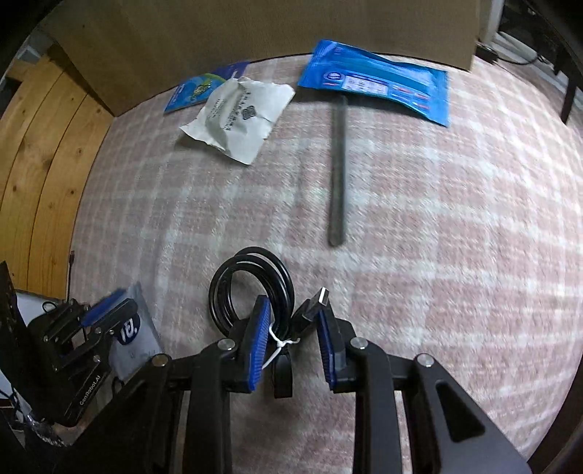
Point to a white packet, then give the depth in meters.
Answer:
(237,116), 0.151 meters

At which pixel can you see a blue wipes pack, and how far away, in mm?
(379, 82), 124 mm

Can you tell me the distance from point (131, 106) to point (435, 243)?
16.27 inches

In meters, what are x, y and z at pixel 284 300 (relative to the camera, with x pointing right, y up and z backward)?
(-0.004, -0.031, -0.116)

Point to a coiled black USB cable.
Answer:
(251,284)

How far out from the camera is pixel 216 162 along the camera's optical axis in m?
0.156

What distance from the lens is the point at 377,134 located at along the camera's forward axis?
0.413 ft

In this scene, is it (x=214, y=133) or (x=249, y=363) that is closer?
(x=249, y=363)

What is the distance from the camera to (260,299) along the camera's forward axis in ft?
0.372

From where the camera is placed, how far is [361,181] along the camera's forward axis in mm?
124

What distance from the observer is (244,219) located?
0.459ft

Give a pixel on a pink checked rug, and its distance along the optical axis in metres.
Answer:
(437,237), 0.106 metres

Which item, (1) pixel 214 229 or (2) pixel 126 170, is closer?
(1) pixel 214 229

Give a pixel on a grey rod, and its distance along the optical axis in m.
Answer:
(338, 168), 0.129 m

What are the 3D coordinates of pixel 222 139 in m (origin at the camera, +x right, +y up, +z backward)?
(-0.054, 0.080, -0.157)

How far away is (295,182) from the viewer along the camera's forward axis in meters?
0.135

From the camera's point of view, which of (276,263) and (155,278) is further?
(155,278)

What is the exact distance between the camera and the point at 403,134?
4.76 inches

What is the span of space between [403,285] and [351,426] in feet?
0.301

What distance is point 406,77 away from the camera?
12.0cm

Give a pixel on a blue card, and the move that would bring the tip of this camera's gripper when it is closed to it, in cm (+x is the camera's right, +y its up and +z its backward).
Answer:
(198, 89), offset (-10.1, 19.9, -5.4)

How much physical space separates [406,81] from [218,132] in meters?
0.155

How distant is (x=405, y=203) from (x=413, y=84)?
100 mm
